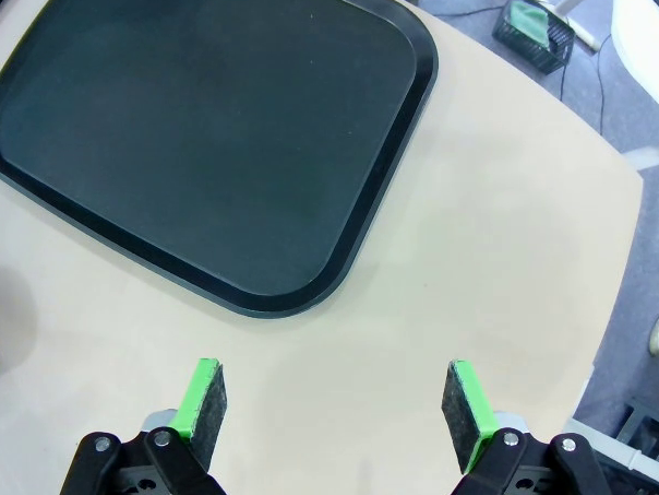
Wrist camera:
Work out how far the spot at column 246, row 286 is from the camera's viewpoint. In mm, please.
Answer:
263
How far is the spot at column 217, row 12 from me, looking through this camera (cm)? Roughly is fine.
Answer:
27
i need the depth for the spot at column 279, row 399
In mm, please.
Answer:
265
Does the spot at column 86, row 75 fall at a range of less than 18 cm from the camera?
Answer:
No.
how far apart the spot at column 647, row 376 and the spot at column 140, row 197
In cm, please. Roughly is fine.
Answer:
186
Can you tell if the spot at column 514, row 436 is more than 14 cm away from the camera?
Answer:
No.
